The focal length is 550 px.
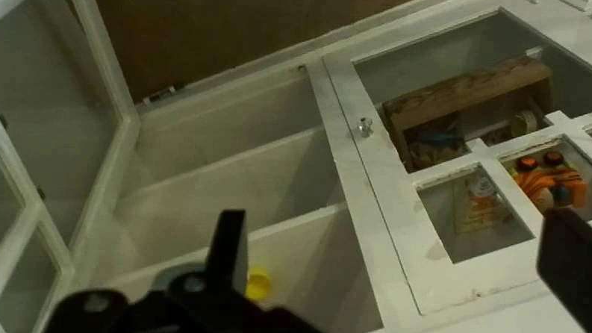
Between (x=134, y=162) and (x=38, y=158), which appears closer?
(x=38, y=158)

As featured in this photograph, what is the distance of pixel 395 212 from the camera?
2.599 ft

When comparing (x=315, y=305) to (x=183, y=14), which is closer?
(x=315, y=305)

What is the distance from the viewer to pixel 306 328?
0.095 metres

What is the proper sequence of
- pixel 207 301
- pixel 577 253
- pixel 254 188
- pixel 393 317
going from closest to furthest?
pixel 207 301, pixel 577 253, pixel 393 317, pixel 254 188

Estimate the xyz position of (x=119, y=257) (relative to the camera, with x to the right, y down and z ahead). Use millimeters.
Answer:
(-335, 173, 1038)

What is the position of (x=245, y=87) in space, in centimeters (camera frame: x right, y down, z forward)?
(-12.4, -19.6, 135.3)

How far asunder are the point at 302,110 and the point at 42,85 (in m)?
0.580

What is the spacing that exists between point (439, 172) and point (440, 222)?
0.257ft

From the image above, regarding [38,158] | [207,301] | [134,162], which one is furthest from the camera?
[134,162]

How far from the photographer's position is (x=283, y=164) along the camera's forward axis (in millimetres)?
1118

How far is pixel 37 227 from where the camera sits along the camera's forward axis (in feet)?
2.759

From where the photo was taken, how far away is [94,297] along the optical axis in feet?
0.352

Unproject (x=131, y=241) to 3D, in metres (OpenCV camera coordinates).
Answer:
(-0.321, 0.146, 1.069)

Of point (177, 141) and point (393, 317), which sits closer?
point (393, 317)

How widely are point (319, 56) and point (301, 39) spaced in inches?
2.84

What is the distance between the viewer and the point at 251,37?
54.13 inches

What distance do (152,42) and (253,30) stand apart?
254 mm

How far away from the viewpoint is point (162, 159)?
1.318 metres

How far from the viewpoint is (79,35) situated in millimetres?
1261

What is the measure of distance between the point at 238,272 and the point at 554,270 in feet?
0.289

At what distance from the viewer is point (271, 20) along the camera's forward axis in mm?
1350

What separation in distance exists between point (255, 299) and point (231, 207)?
0.853ft
